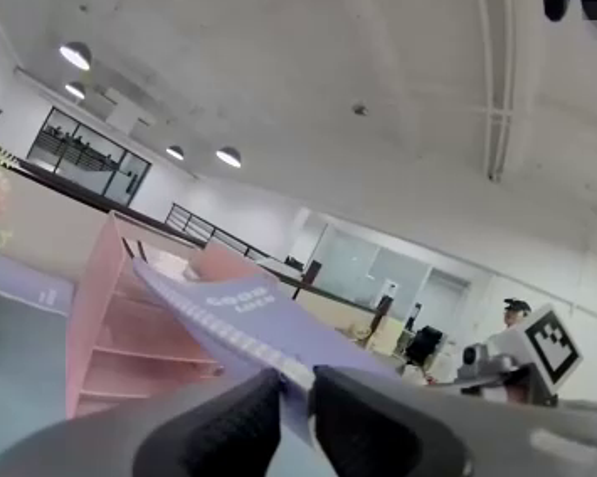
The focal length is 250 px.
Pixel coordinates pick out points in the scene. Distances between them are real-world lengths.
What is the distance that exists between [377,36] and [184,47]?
3058 millimetres

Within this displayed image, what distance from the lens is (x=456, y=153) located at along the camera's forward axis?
346.3 centimetres

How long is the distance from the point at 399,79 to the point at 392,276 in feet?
12.318

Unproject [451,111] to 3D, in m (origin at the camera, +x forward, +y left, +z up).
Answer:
(2.790, -1.946, 1.615)

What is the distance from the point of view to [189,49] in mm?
3392

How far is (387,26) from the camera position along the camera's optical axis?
2117mm

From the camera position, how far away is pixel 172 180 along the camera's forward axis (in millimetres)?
5954

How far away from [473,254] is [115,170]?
24.337 feet

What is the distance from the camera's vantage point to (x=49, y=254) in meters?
0.538

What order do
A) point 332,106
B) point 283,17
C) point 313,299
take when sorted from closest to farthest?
point 313,299, point 283,17, point 332,106

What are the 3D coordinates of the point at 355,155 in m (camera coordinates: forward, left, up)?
(4.432, -1.035, 1.505)

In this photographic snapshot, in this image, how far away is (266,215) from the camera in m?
5.486

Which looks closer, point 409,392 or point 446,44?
point 409,392

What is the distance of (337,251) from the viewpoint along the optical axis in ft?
18.253

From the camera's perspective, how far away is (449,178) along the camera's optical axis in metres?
3.575

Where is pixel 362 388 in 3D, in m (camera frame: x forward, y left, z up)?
(0.082, -0.024, -0.054)

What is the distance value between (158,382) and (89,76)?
6559 millimetres

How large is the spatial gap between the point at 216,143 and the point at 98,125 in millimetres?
2920

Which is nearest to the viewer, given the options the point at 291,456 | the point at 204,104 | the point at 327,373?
the point at 327,373

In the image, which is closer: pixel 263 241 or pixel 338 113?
pixel 338 113

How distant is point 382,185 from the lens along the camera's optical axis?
13.415 ft

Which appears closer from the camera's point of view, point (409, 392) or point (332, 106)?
point (409, 392)

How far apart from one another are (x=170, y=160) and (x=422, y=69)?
5823mm
